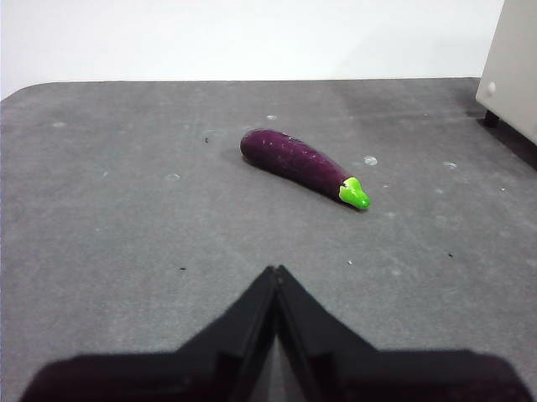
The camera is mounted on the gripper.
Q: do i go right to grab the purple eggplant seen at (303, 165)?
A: Yes
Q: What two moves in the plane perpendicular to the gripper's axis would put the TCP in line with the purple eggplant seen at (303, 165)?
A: Right 29 millimetres; down 32 millimetres
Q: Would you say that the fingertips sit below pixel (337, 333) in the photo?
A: No
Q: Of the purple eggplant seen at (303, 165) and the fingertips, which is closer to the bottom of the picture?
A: The fingertips
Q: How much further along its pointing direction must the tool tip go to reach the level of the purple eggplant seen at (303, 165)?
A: 277 millimetres
